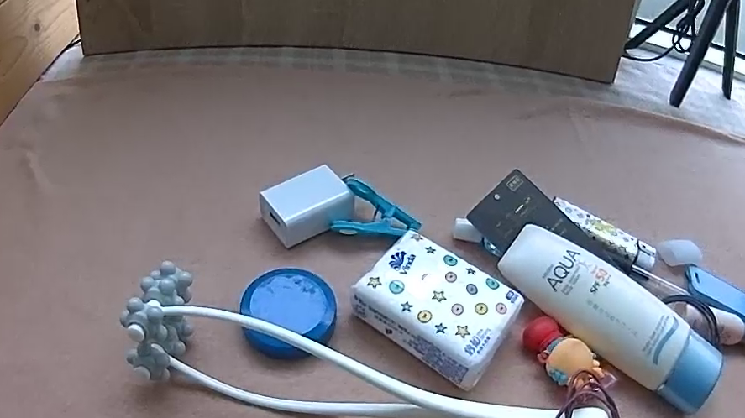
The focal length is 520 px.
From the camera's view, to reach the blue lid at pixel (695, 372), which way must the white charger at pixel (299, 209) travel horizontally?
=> Right
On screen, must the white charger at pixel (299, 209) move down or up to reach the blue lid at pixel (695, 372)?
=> Down
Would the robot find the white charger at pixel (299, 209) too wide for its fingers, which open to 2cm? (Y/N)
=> Y
